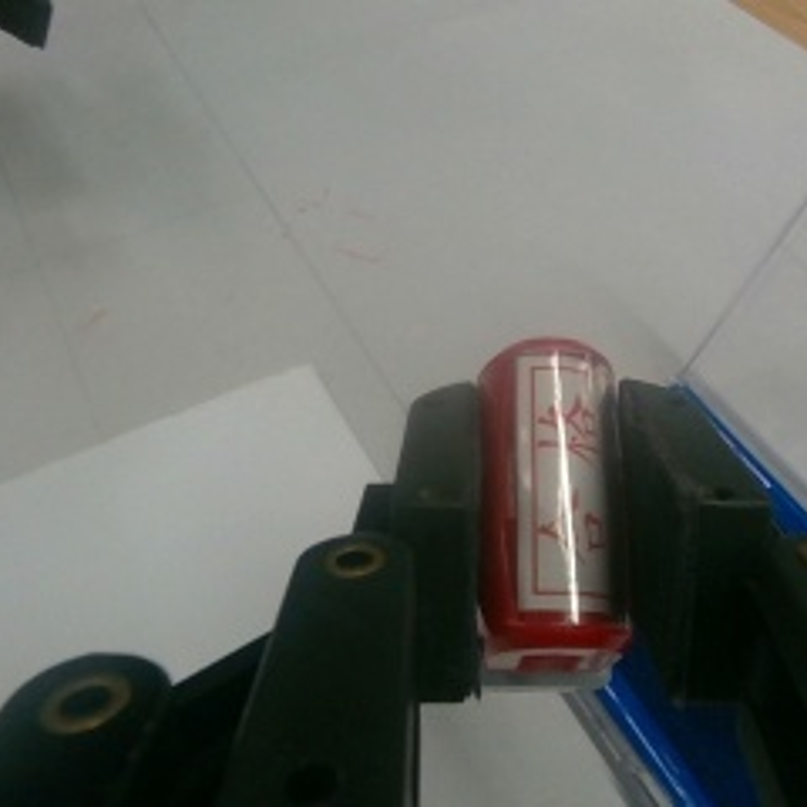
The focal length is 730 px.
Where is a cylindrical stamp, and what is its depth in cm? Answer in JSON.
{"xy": [549, 536], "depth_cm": 8.9}
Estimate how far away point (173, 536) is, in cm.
21.8
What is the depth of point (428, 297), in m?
0.279
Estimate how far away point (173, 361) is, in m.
0.258
